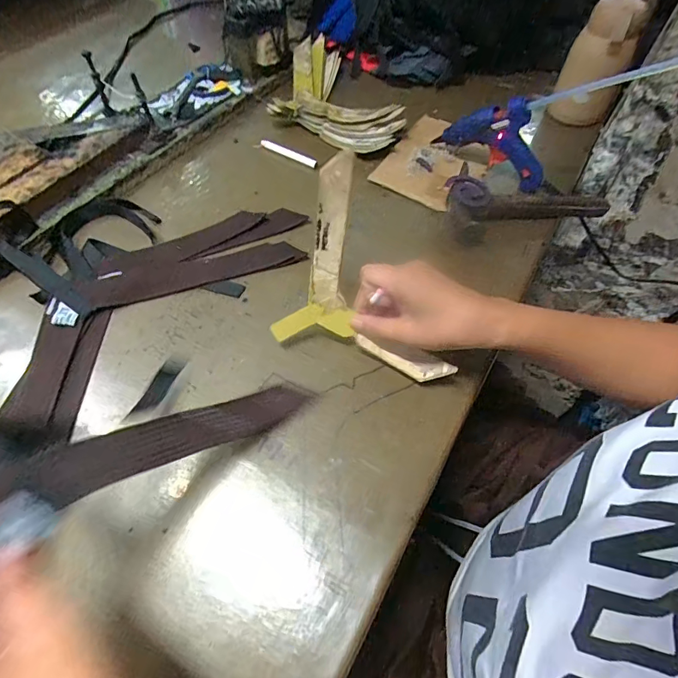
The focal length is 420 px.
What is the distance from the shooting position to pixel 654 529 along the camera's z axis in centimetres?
19.9

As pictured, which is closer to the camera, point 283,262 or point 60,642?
point 60,642

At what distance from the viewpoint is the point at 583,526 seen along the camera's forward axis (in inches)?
9.11

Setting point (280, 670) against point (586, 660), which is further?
point (280, 670)

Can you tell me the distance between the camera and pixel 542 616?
21.6cm

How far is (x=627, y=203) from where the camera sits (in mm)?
512

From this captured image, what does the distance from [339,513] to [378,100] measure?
0.641m

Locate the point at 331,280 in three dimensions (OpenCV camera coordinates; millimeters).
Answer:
(-7, -52, 372)

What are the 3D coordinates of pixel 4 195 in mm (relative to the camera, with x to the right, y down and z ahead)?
(-349, -149, 439)

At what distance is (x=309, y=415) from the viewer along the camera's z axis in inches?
14.23

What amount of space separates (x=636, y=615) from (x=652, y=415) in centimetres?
11.4

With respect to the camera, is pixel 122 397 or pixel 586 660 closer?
pixel 586 660

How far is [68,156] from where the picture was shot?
18.74 inches

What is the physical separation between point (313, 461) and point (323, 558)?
0.071 meters

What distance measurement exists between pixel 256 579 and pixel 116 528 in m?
0.111

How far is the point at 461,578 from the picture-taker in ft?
1.250

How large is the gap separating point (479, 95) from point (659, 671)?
0.781 meters

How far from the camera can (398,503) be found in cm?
32.5

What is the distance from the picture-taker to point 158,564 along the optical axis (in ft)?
0.994

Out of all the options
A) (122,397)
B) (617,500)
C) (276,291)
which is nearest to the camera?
(617,500)

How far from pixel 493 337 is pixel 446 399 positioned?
0.073 m

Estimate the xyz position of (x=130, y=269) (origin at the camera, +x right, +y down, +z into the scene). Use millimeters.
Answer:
(-217, -72, 438)

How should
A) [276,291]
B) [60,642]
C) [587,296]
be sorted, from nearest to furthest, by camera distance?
1. [60,642]
2. [276,291]
3. [587,296]
